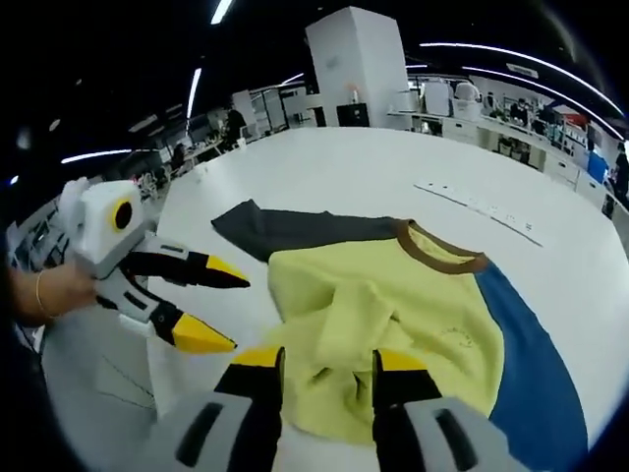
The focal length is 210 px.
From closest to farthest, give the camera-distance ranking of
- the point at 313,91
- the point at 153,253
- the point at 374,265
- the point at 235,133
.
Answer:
the point at 153,253 < the point at 374,265 < the point at 313,91 < the point at 235,133

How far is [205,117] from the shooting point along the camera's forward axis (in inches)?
156.80

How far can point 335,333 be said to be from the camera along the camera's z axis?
0.161 metres

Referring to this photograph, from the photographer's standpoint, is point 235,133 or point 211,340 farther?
point 235,133

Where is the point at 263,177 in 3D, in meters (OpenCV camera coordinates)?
(-0.191, -0.233, 0.606)

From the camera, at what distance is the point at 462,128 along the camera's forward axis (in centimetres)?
145.7

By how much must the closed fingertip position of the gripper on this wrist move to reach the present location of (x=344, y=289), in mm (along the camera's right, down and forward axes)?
(7, -20, 61)

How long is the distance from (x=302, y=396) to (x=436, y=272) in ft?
0.639

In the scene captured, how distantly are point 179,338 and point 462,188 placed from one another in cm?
51.0

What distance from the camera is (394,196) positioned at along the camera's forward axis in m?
0.374

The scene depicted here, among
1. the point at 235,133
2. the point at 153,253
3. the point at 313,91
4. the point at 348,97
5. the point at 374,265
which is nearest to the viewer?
the point at 153,253

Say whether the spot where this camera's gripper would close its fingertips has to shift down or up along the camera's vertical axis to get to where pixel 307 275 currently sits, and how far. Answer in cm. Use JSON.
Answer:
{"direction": "up", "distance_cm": 2.9}

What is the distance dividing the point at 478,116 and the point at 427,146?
1.680 m

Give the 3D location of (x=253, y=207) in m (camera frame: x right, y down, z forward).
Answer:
(-0.150, -0.091, 0.413)

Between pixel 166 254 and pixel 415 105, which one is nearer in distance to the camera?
pixel 166 254

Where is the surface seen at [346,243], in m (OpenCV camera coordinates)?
(0.031, -0.011, 0.288)

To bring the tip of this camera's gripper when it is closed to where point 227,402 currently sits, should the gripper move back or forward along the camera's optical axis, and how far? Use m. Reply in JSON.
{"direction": "back", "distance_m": 0.075}

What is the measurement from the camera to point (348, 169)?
0.517m

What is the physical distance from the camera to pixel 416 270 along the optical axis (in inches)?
8.92

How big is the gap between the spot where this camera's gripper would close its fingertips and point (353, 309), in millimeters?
52

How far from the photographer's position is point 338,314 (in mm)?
174

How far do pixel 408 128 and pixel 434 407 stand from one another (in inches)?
128.04

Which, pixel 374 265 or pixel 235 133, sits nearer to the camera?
pixel 374 265

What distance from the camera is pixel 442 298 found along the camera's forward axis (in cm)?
18.5

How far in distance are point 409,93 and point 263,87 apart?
4440 mm

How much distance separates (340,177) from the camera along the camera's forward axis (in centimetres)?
48.2

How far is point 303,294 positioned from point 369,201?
0.780ft
